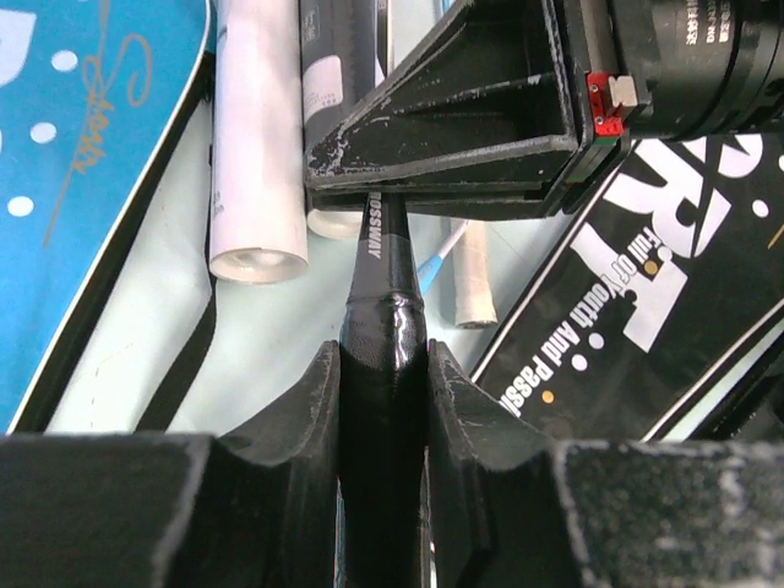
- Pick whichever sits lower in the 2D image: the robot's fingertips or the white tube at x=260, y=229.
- The robot's fingertips are lower in the 2D image.
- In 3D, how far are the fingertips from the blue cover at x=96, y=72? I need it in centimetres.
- Measured at the fingertips, my distance to the blue cover at x=96, y=72 is 38 cm.
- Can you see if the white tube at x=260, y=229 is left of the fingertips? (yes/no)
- yes
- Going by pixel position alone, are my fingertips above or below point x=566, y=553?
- The fingertips appear above point x=566, y=553 in the photo.
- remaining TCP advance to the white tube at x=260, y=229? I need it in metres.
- For the fingertips to be even with the white tube at x=260, y=229, the arm must advance 0.15 m.
